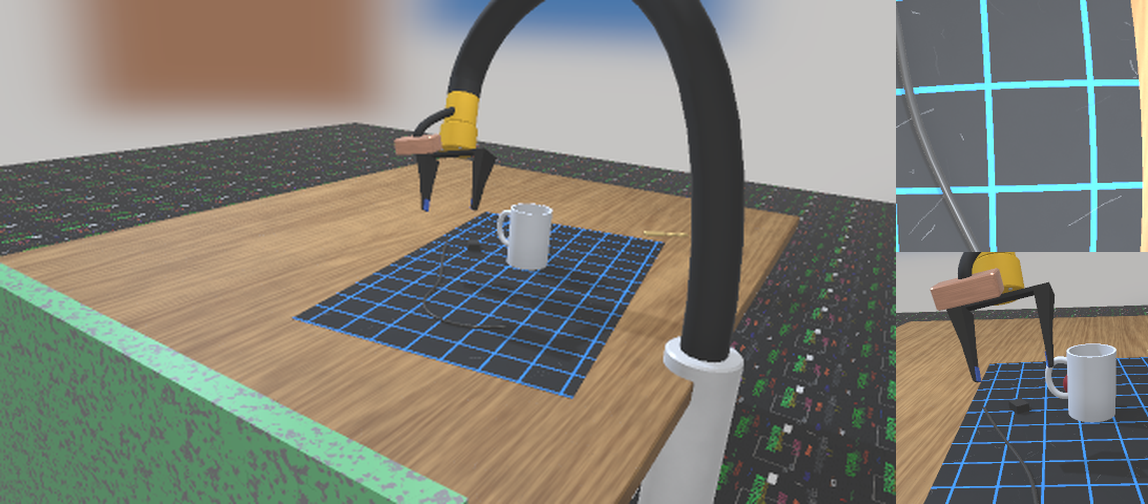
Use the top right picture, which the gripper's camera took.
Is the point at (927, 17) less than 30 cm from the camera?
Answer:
Yes.
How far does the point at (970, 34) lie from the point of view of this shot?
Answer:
19.9 cm.
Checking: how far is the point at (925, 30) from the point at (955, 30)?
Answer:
1.5 cm.
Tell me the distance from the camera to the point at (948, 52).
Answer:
19.8 cm.
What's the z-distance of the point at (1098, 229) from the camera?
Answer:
19.6 cm.
